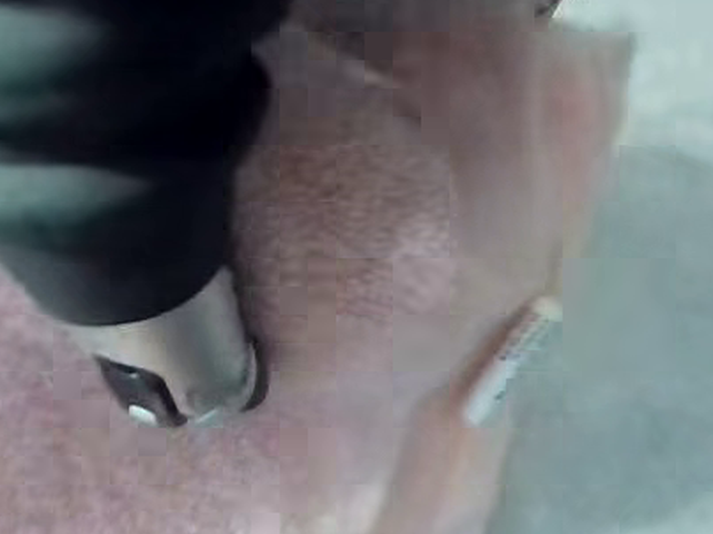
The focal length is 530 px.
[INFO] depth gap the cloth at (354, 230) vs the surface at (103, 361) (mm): 24
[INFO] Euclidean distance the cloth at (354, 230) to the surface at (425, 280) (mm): 21
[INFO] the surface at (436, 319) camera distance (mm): 111
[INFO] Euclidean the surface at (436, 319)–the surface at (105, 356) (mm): 65
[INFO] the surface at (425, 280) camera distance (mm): 107
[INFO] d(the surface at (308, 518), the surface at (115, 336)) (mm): 65
